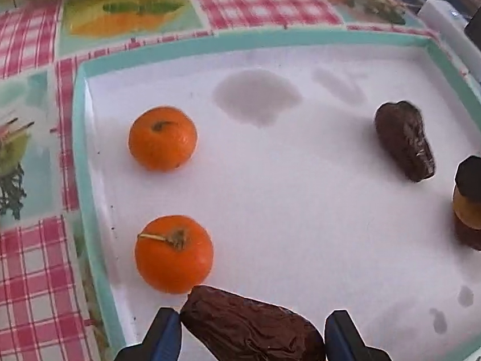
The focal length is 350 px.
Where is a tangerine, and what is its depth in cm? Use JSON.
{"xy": [175, 250], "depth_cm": 14.6}
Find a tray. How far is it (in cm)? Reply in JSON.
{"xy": [314, 222], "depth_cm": 19.7}
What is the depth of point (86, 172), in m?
0.16
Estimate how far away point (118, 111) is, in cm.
20.4
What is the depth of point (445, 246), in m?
0.21
